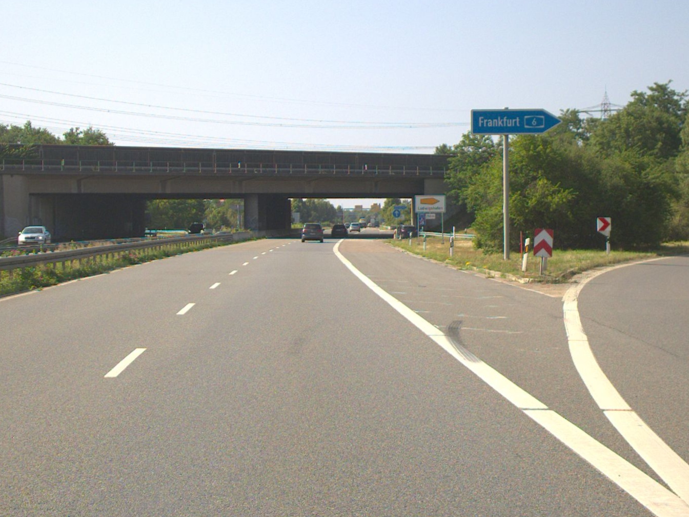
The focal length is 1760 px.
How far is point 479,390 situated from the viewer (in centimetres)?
1593

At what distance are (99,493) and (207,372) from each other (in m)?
7.78

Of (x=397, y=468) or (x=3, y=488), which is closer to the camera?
(x=3, y=488)

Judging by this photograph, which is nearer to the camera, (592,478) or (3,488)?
(3,488)

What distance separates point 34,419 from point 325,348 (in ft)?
26.2

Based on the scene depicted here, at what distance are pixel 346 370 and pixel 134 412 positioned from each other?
4508 millimetres

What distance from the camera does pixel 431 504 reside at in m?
9.52

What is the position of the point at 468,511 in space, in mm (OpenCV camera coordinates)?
(660, 1337, 9374)

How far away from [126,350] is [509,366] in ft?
15.4

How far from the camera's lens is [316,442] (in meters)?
12.1

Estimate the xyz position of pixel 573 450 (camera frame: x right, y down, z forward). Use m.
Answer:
(1.52, 1.27, 11.78)

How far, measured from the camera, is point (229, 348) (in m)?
20.9

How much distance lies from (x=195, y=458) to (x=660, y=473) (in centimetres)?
292

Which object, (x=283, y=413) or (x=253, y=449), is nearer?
(x=253, y=449)

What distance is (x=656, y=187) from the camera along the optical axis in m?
77.3

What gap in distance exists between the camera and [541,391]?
15.9 meters

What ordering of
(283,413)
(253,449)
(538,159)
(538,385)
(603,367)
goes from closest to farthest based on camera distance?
(253,449) < (283,413) < (538,385) < (603,367) < (538,159)

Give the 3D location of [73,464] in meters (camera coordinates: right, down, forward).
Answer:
(-1.69, 1.28, 10.90)

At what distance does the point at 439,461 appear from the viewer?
11.2 m

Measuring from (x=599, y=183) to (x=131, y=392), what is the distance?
62.2 metres

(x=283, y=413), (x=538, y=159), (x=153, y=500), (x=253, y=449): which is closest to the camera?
(x=153, y=500)

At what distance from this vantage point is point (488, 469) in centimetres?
1110

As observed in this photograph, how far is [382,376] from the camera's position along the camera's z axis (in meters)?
17.4
